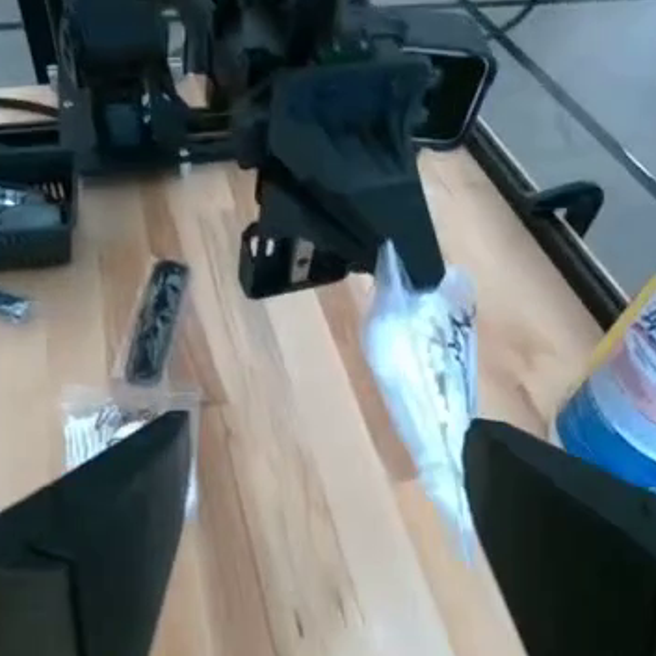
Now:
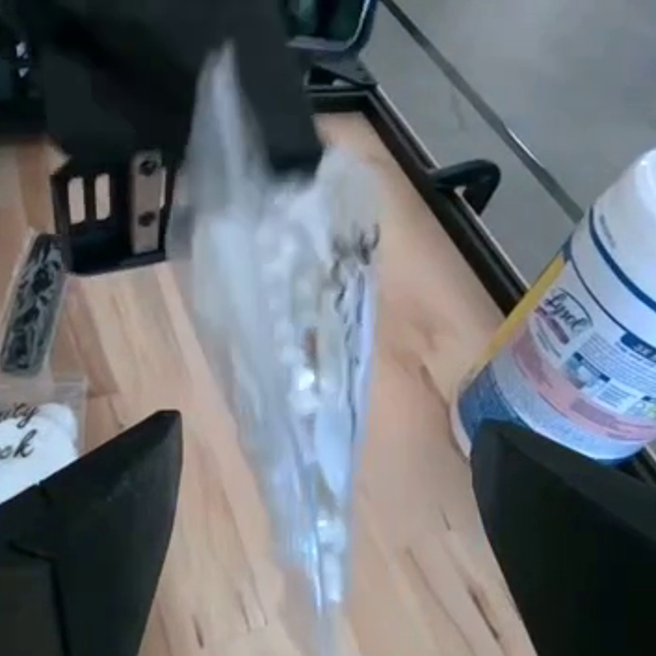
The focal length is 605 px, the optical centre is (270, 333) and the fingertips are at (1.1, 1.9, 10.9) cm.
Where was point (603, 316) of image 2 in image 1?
out of view
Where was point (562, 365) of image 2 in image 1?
out of view
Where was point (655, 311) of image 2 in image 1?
out of view
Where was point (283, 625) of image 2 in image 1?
[379, 625]
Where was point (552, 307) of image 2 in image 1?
[649, 323]
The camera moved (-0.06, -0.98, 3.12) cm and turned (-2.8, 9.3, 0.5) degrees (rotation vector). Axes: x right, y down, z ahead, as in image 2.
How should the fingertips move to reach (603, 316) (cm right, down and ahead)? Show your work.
Match in image 1: out of view, so can't triangulate
Depth by eye ≈ 28.8 cm
Right of the camera = (x - centre x) · depth / focal length = (603 - 270) · 28.8 / 605 = 15.9 cm
Down from the camera = (y - centre y) · depth / focal length = (316 - 333) · 28.8 / 605 = -0.8 cm
From the fingertips = (right, down, depth) - fingertips = (15.9, -0.8, 28.8) - (1.1, 1.9, 10.9) = (14.8, -2.7, 17.9) cm
Would the fingertips close on that exact spot? no
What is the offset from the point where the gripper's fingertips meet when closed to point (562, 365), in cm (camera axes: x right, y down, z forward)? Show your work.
Match in image 1: out of view, so can't triangulate
Depth by eye ≈ 31.6 cm
Right of the camera ≈ 15.4 cm
Down from the camera ≈ 1.7 cm
From the fingertips = (right, down, depth) - fingertips = (15.4, 1.7, 31.6) - (1.1, 1.9, 10.9) = (14.3, -0.2, 20.7) cm
Would the fingertips close on that exact spot? no
